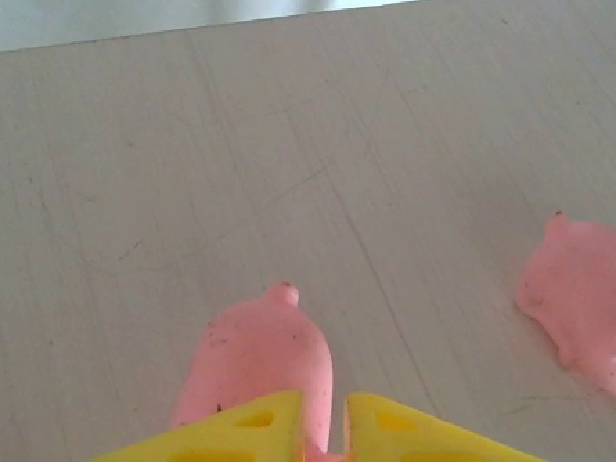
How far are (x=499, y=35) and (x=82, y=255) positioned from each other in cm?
16.0

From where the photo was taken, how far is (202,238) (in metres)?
0.14

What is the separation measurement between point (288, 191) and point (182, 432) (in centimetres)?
8.7

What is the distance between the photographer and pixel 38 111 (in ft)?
0.49

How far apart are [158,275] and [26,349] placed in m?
0.03

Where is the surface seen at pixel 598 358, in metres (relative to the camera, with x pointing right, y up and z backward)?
(0.068, -0.030, -0.123)

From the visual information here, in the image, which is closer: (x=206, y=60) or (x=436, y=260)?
(x=436, y=260)

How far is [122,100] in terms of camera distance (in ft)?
0.51

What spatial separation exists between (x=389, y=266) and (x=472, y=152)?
50 millimetres

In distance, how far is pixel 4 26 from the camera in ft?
1.27

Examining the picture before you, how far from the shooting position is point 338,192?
153mm

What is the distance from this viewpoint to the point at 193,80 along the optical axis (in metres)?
0.16

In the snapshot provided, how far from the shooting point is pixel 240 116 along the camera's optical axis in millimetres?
160

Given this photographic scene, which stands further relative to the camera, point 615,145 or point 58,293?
point 615,145

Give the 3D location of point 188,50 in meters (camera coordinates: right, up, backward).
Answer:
(-0.037, 0.055, -0.169)

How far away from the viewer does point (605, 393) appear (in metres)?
0.14

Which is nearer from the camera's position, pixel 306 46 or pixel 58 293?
pixel 58 293

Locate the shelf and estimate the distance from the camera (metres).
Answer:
(130, 158), 0.148 metres
